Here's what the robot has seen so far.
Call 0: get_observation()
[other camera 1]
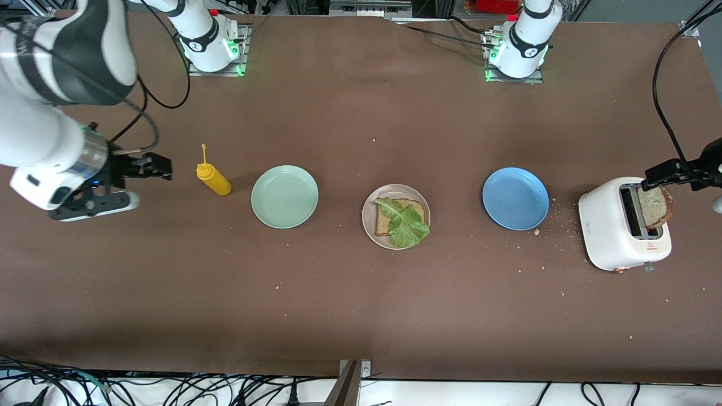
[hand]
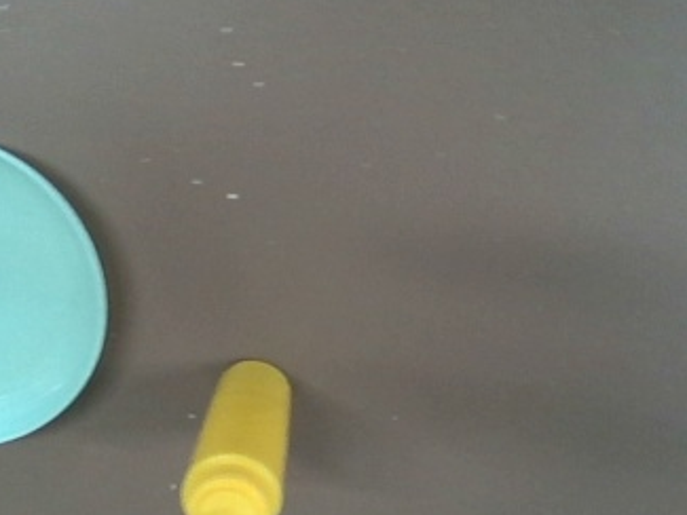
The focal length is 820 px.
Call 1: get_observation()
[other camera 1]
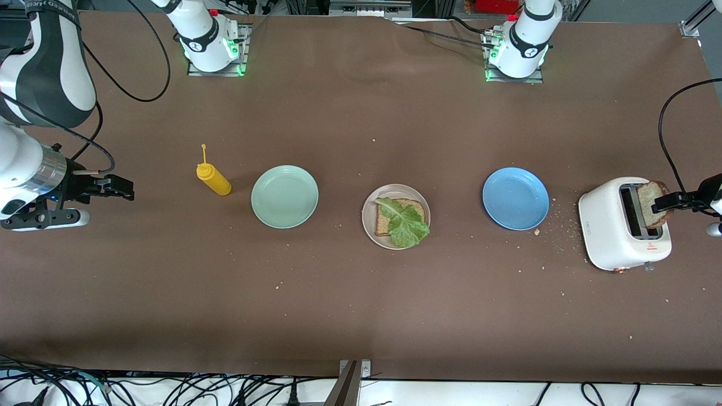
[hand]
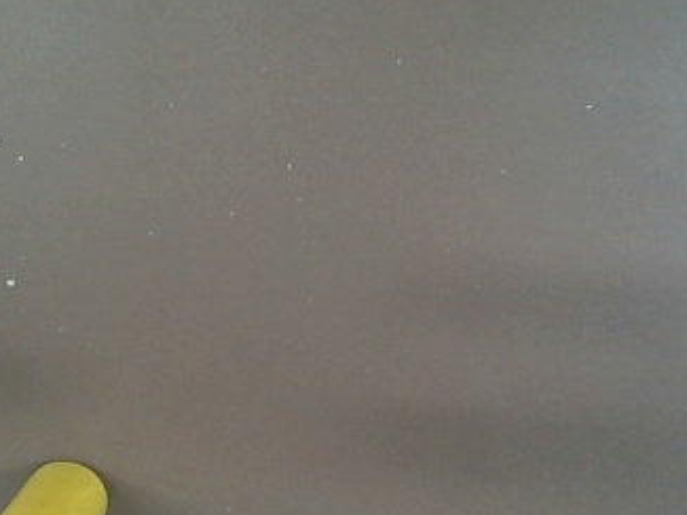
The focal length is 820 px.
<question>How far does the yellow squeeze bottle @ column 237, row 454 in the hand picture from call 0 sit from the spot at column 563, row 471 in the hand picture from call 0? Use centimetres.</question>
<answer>Around 24.7 cm, point to point.</answer>
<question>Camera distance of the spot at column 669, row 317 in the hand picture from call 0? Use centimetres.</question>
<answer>51.3 cm from the camera.</answer>
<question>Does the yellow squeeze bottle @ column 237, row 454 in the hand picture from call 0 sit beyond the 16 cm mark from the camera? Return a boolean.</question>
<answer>True</answer>
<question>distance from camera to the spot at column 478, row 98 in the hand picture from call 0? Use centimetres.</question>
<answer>I'd estimate 47.9 cm.</answer>
